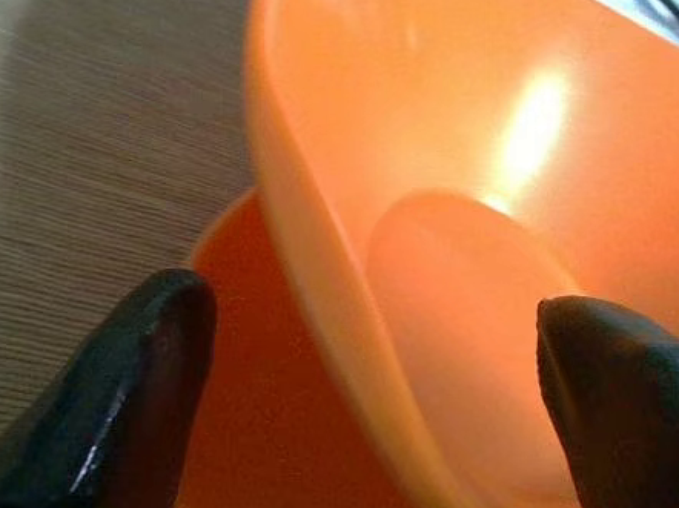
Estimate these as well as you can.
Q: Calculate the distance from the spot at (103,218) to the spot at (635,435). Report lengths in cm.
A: Roughly 10.7 centimeters
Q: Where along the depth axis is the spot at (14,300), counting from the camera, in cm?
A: Roughly 11.2 centimeters
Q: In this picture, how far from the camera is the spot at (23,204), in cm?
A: Roughly 12.4 centimeters
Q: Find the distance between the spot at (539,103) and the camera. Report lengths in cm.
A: Roughly 19.0 centimeters
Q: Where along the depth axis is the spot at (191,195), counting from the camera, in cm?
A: Roughly 14.7 centimeters
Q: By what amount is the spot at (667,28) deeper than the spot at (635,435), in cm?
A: Roughly 40.4 centimeters
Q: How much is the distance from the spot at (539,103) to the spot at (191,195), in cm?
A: Roughly 11.0 centimeters
